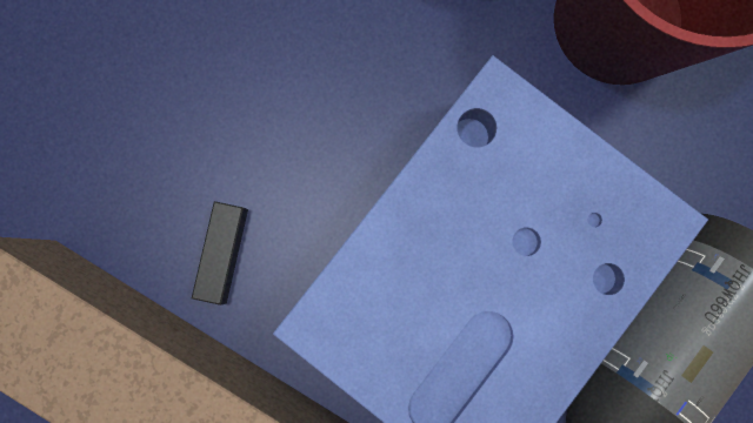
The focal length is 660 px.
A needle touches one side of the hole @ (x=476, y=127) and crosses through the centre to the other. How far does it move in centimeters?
1.7 cm
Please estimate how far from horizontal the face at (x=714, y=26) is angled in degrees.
83°
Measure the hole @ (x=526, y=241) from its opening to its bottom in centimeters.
0.7 cm
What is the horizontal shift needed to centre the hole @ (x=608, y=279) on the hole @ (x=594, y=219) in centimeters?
2.5 cm
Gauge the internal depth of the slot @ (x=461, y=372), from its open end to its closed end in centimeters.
0.5 cm
